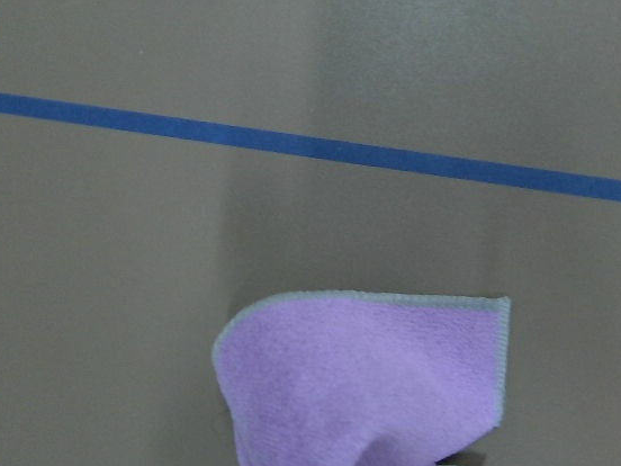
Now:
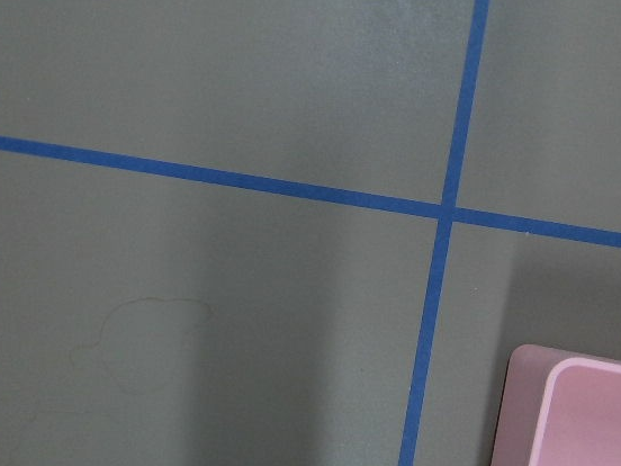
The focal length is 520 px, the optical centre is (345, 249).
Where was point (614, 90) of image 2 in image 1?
out of view
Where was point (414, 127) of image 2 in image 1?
out of view
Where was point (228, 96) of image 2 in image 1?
[438, 43]
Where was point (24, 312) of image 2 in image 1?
[141, 362]
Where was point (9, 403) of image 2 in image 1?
out of view
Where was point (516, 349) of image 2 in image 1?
out of view
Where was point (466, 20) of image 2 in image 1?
out of view
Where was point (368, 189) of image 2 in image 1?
out of view
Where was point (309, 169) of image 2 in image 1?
[562, 149]
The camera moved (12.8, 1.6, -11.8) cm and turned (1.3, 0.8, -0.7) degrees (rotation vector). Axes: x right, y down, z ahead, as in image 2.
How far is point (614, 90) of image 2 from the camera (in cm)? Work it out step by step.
Match in image 1: out of view, so can't triangulate
Depth by eye ≈ 36.2 cm
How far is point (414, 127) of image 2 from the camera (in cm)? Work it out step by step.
Match in image 1: out of view, so can't triangulate
Depth by eye ≈ 36.9 cm
